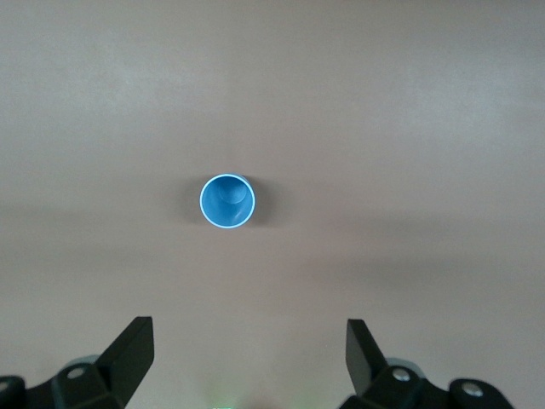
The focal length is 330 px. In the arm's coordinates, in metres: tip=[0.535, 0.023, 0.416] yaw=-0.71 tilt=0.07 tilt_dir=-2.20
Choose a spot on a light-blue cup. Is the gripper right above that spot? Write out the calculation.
Light-blue cup: pixel (227, 198)
Where the gripper would land: (264, 196)
Error right in the image ≈ -0.064 m
Error up in the image ≈ -0.002 m
Image right, in the arm's axes = (cos(yaw), sin(yaw)) = (cos(-0.71), sin(-0.71)) = (0.758, -0.652)
Image up, in the arm's axes = (-sin(yaw), cos(yaw)) = (0.652, 0.758)
Move = error right · image right + error up · image up = -0.064 · (0.758, -0.652) + (-0.002) · (0.652, 0.758) = (-0.050, 0.040) m
Goal = tip + move = (0.535, 0.023) + (-0.050, 0.040) = (0.485, 0.063) m
Length of the move = √((-0.050)² + 0.040²) = 0.064 m
Lined up (within 0.02 m)? 0.064 ≥ 0.02, so no
